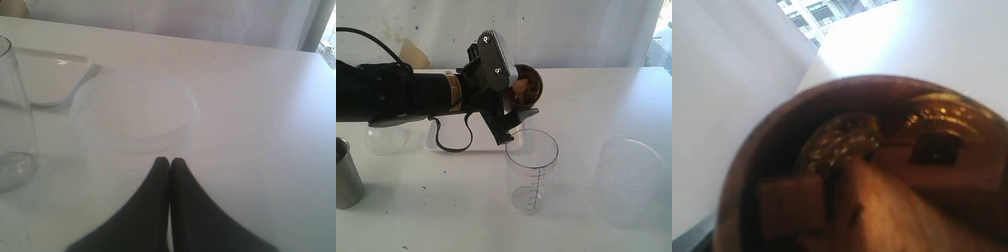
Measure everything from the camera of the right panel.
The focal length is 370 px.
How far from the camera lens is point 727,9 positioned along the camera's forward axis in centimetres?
62.0

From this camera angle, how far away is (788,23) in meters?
0.717

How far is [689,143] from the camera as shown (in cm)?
55.5

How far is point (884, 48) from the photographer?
1.930ft

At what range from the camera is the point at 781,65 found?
695 mm

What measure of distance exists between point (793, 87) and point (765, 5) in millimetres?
153

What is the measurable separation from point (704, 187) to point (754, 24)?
0.286 meters

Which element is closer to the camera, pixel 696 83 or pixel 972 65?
pixel 972 65

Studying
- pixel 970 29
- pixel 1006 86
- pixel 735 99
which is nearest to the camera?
pixel 1006 86

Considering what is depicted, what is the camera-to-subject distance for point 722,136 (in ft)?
1.954

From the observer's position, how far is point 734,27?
62.8cm

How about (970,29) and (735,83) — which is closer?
(970,29)

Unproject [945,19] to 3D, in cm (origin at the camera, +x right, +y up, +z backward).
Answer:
(15.5, 15.6, -54.0)

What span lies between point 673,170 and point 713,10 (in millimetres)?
252

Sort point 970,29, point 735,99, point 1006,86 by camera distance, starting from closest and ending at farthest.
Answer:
point 1006,86 → point 970,29 → point 735,99

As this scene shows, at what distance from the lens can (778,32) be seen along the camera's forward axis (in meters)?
0.697

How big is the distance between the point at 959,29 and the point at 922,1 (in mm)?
130

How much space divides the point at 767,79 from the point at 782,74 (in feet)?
0.120

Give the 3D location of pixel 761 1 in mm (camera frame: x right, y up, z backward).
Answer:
(-138, 222, -673)

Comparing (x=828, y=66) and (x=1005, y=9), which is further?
(x=828, y=66)

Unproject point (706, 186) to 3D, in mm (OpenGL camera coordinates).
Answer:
(-197, -90, -570)

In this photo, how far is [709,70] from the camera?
0.589m

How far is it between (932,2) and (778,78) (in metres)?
0.299
